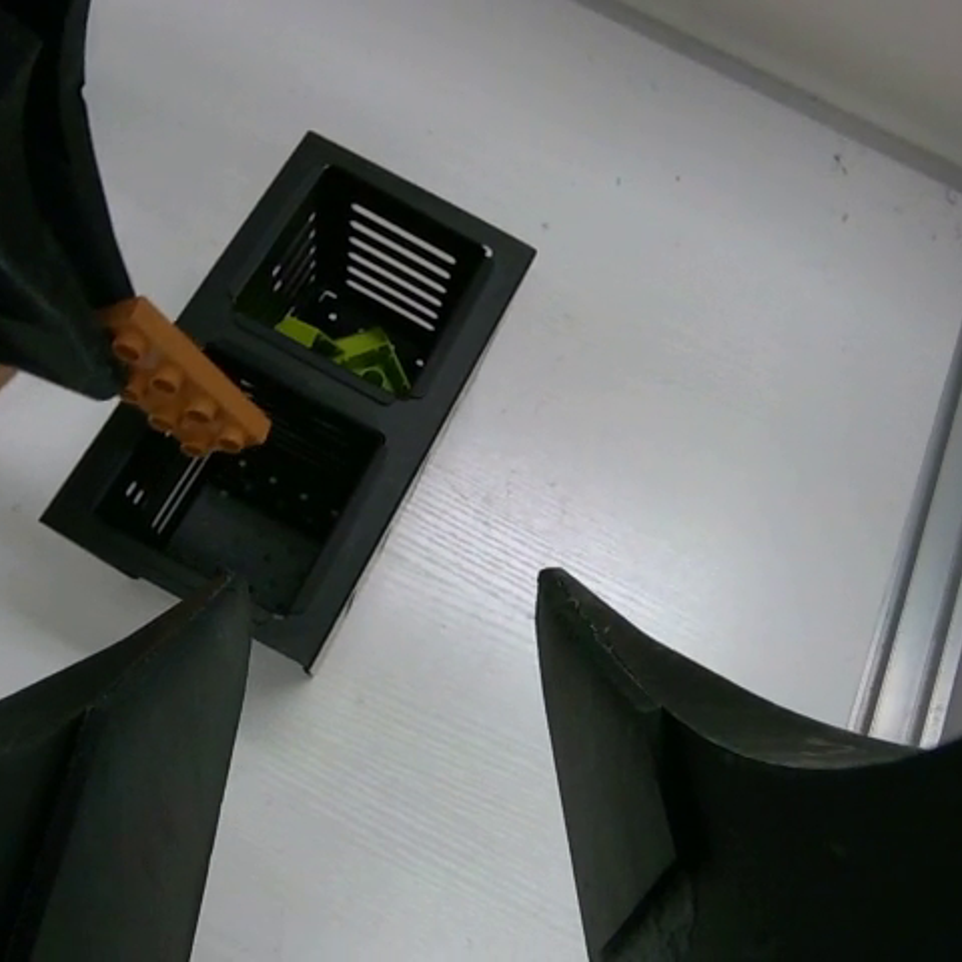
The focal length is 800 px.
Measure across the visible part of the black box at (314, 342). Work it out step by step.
True size ≈ 18.4 cm
Endpoints: (178, 591), (402, 182)
Size in pixels = √((402 − 178)² + (591 − 182)²) = 466 px
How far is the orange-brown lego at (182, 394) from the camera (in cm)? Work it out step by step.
True size ≈ 6.2 cm
Endpoints: (105, 316), (238, 450)
Size in pixels = √((238 − 105)² + (450 − 316)²) = 189 px
Distance from the camera = focal length × true size ÷ size in pixels = 800 × 6.2 ÷ 189 = 26.2 cm
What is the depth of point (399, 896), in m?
0.370
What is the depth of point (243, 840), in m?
0.369
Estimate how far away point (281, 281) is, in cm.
33.8
